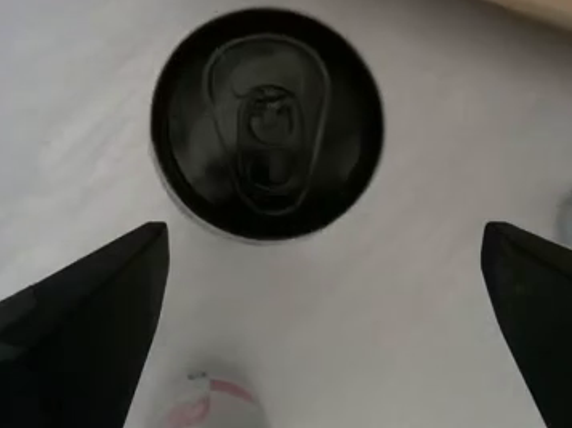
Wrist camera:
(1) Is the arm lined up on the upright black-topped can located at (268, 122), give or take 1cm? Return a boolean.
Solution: false
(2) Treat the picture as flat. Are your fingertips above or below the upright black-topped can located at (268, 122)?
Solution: below
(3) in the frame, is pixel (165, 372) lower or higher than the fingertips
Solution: lower
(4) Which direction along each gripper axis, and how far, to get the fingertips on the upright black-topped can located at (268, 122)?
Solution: 1.1cm to the left, 2.2cm up, 1.4cm forward
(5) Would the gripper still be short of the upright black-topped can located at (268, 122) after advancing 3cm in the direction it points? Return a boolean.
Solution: false
